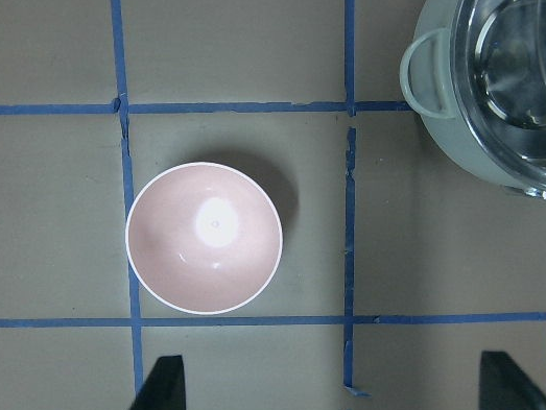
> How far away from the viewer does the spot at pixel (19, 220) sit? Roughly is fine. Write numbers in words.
Fifty-four centimetres
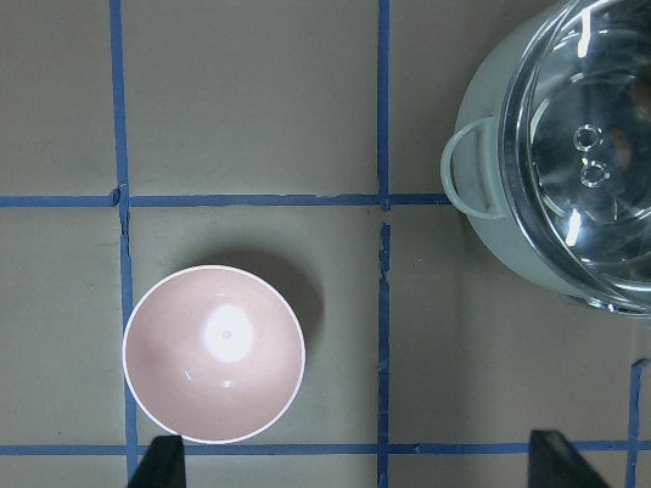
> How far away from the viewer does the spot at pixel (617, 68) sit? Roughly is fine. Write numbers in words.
Forty-seven centimetres
